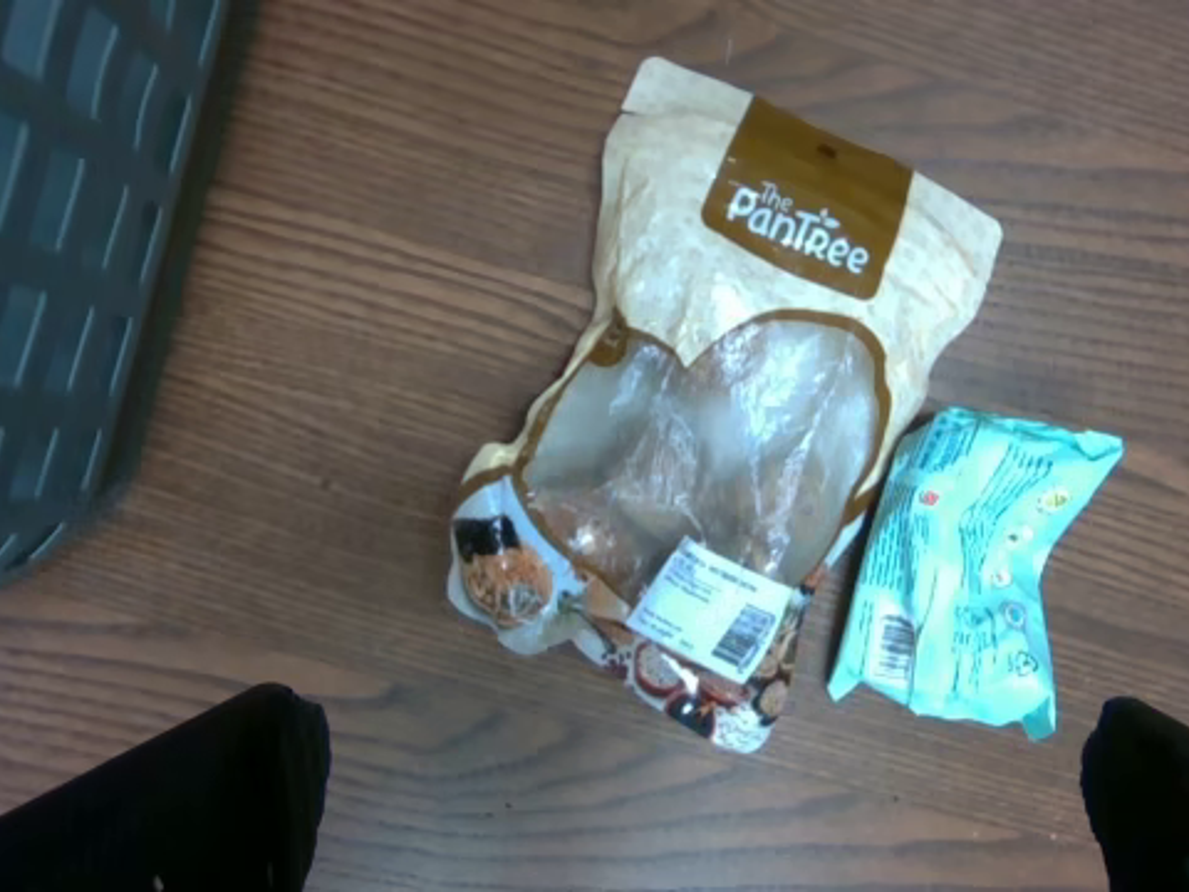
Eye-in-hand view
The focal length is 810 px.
Give me the width of the beige snack pouch, please. I need it in meters. Return JSON.
=> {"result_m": 0.119}
What's the span of the beige snack pouch along its longest direction, in meters? Return JSON.
=> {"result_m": 0.211}
Say how far the beige snack pouch at <791, 263> is from the teal packet at <997, 479>. I need it in meters. Return JSON.
=> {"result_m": 0.106}
Work out how far the beige snack pouch is from the camera's viewpoint. I need it in meters. Return JSON.
=> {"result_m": 0.284}
